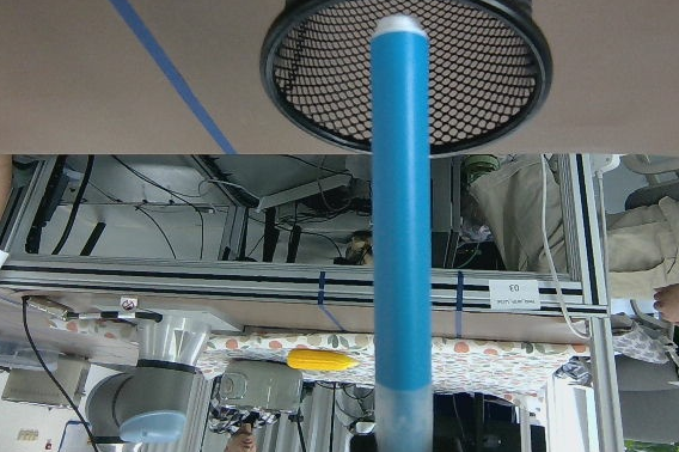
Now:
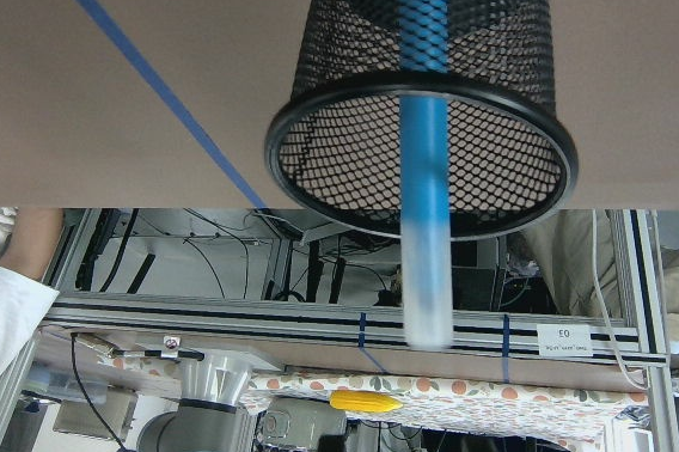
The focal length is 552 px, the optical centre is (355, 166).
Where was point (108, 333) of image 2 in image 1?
[61, 295]
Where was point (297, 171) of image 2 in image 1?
[287, 86]
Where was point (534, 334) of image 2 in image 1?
[486, 289]
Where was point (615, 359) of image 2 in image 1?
[560, 311]
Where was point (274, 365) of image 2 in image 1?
[233, 325]
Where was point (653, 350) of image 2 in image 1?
[595, 302]
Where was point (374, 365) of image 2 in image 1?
[332, 323]
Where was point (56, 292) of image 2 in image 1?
[6, 254]
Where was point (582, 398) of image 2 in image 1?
[529, 350]
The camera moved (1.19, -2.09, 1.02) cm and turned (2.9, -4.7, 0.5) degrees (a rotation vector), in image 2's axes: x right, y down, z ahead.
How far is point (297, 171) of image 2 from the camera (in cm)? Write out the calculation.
Same point in image 1: (287, 86)
Lens distortion: small
Corrected for the turn = (287, 86) rotated by (-2.9, 4.7, -0.5) degrees = (332, 115)
Parallax in y = 115 − 171 = -56 px
Pixels from centre = 115 − 166 = -51 px
Depth = (focal length × move down − pixels from centre × move ahead) ÷ parallax = (552 × (-2.09) − (-51) × 1.02) ÷ (-56) = (-1153.68 − (-52.02)) ÷ (-56) = -1101.66 ÷ (-56) = 19.7 cm
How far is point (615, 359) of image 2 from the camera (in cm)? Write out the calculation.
Same point in image 1: (560, 311)
Lens distortion: small
Corrected for the turn = (560, 311) rotated by (-2.9, 4.7, -0.5) degrees = (618, 345)
Parallax in y = 345 − 359 = -14 px
Pixels from centre = 345 − 166 = 179 px
Depth = (focal length × move down − pixels from centre × move ahead) ÷ parallax = (552 × (-2.09) − 179 × 1.02) ÷ (-14) = (-1153.68 − 182.58) ÷ (-14) = -1336.26 ÷ (-14) = 95.4 cm
